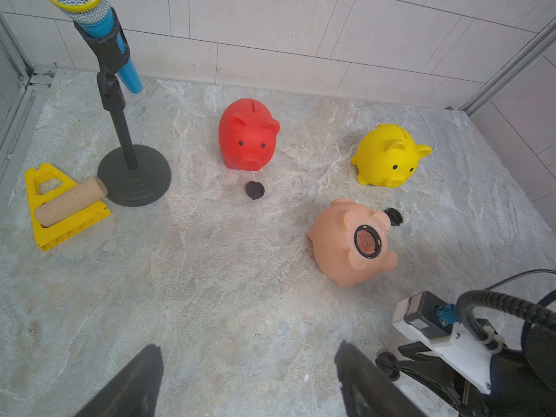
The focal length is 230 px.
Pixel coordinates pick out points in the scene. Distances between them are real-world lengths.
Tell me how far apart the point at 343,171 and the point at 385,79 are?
33.5 cm

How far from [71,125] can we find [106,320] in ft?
1.06

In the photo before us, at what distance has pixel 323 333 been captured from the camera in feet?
1.10

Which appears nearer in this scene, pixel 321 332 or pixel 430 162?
pixel 321 332

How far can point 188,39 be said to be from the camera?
1.581 feet

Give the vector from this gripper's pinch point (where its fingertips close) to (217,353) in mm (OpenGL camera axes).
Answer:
(-67, -119, -190)

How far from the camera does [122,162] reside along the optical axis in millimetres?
349

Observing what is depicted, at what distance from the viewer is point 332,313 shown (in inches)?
13.94

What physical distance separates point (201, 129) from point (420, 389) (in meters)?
0.53

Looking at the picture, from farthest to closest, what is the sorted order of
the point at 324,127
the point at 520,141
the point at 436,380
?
the point at 520,141
the point at 324,127
the point at 436,380

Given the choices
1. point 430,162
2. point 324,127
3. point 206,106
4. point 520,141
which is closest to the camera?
point 206,106

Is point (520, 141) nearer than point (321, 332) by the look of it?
No

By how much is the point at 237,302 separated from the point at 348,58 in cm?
58.9

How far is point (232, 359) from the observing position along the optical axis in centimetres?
28.5

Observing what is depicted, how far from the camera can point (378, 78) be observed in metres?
0.67

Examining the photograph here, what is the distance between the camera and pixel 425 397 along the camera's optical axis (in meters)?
0.34

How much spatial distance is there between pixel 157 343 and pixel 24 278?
0.612ft

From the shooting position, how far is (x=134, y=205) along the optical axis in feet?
1.11

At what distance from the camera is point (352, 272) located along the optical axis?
337 mm

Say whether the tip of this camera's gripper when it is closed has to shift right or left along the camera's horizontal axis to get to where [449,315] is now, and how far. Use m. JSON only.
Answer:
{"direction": "right", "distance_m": 0.172}

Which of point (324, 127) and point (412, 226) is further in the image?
point (324, 127)

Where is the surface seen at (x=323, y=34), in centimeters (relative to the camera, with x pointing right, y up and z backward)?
(9.6, 35.8, -54.6)

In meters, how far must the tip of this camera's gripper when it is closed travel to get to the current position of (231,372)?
0.24

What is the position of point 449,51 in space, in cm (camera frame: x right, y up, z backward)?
(42.3, 36.6, -65.7)

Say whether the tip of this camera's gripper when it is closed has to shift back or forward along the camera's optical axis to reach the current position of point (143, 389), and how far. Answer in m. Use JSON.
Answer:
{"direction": "back", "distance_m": 0.022}

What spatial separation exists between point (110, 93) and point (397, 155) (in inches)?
17.78

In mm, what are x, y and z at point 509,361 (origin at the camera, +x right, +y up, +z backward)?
(216, -135, -241)
